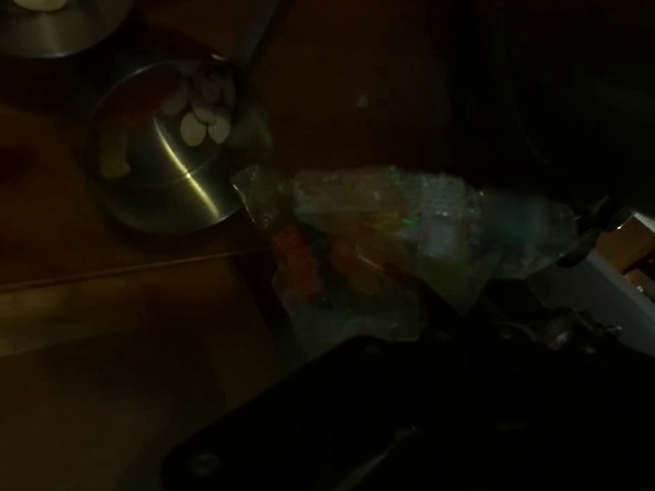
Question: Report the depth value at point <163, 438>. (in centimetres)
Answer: 26.6 centimetres or so.

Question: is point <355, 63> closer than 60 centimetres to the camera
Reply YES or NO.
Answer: YES

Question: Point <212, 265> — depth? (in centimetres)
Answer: Looks like 34.0 centimetres.

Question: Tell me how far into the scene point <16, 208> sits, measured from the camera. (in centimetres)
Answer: It's roughly 24.6 centimetres from the lens.

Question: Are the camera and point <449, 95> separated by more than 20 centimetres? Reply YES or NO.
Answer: YES

